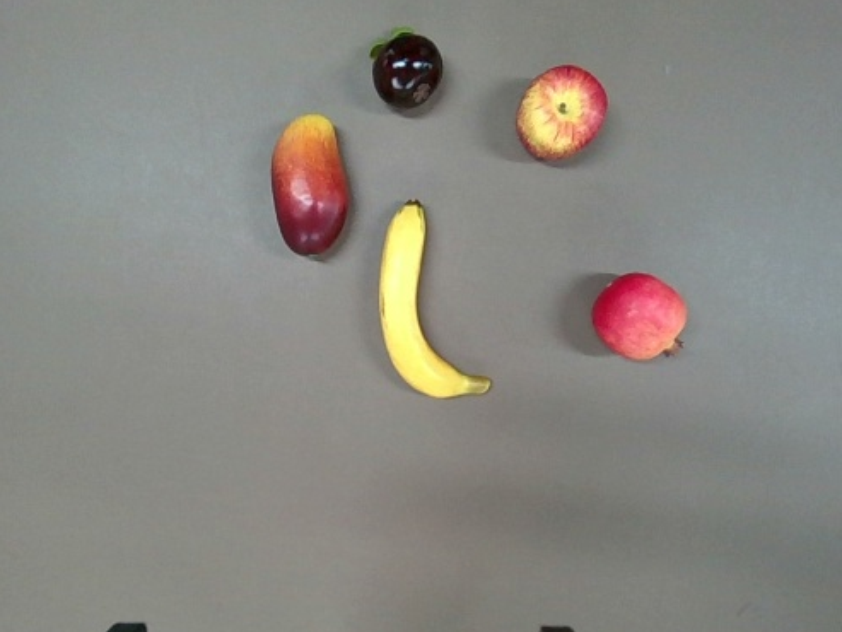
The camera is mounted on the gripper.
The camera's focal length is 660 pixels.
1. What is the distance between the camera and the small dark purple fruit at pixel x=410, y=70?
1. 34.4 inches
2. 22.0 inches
2
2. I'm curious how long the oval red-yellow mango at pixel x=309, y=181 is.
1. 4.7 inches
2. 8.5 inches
1
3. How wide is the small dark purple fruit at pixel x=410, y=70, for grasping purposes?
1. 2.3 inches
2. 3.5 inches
1
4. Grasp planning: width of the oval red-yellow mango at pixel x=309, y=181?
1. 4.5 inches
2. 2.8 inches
2
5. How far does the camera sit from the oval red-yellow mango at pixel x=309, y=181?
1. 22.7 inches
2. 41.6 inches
1
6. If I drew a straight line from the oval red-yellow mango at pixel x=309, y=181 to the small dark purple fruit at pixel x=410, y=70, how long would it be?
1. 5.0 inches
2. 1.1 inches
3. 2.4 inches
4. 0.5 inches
1
